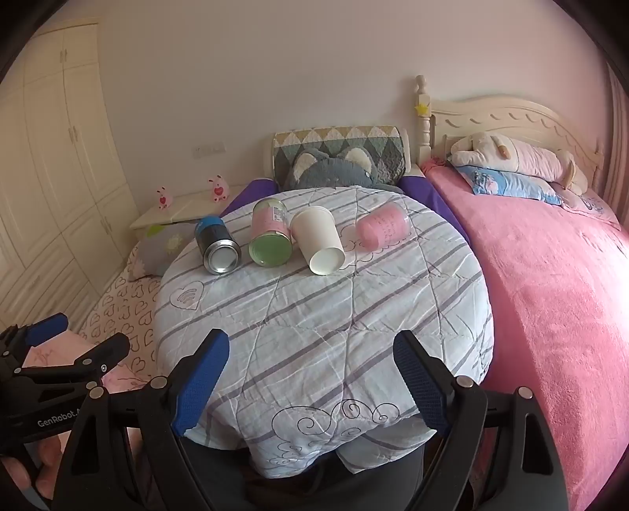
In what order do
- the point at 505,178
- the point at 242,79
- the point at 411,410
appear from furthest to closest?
1. the point at 242,79
2. the point at 505,178
3. the point at 411,410

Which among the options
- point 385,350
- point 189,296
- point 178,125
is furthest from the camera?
point 178,125

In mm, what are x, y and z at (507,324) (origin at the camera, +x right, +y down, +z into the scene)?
(473, 132, 426)

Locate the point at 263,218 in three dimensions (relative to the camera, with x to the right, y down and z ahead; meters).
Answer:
(-0.076, -0.082, 0.383)

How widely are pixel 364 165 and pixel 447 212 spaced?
0.458m

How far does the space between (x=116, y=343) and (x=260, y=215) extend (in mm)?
312

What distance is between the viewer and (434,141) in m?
1.082

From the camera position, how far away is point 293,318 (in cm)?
29.5

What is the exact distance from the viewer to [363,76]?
962 mm

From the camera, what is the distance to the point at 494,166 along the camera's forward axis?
854 mm

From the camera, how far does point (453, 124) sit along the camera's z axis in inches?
38.73

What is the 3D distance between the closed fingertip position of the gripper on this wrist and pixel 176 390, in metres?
0.078

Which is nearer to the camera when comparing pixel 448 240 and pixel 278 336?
pixel 278 336

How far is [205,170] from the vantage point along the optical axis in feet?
4.819

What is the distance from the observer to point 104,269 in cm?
142.0

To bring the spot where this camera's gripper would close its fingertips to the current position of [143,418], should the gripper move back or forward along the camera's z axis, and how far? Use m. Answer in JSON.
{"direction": "back", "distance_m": 0.078}

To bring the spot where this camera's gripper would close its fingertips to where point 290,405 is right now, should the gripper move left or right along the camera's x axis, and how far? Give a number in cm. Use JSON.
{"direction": "left", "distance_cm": 2.0}

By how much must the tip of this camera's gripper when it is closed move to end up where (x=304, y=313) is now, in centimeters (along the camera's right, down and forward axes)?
(-0.9, 1.9, 17.0)

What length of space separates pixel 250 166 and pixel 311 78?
2.202 ft

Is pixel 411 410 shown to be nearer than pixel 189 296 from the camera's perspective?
Yes

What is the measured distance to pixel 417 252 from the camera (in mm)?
361

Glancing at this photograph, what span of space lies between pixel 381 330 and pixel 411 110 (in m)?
1.299

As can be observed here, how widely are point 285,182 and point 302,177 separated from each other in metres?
0.135

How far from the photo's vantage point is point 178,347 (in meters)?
0.276

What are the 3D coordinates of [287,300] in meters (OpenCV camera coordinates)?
(-0.029, 0.041, 0.322)

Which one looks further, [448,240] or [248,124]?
[248,124]

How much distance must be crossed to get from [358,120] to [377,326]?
4.110 feet
